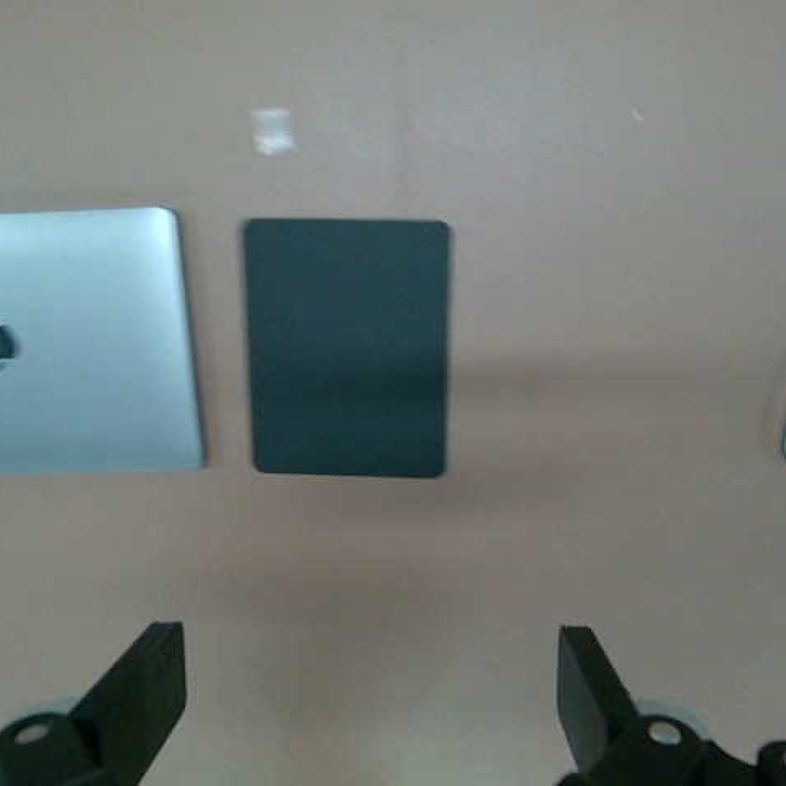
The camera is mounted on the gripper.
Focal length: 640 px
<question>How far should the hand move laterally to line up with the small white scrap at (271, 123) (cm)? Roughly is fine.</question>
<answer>left: 10cm</answer>
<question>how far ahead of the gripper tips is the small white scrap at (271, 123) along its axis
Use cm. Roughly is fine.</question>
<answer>about 33cm</answer>
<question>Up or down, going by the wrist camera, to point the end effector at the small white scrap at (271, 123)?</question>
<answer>up</answer>
